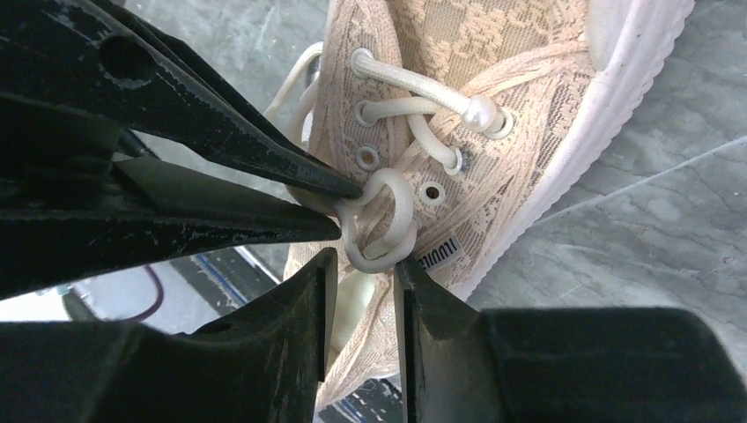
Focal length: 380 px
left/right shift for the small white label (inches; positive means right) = +1.1
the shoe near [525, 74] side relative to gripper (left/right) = right
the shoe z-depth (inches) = 3.7
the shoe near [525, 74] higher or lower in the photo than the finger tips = higher
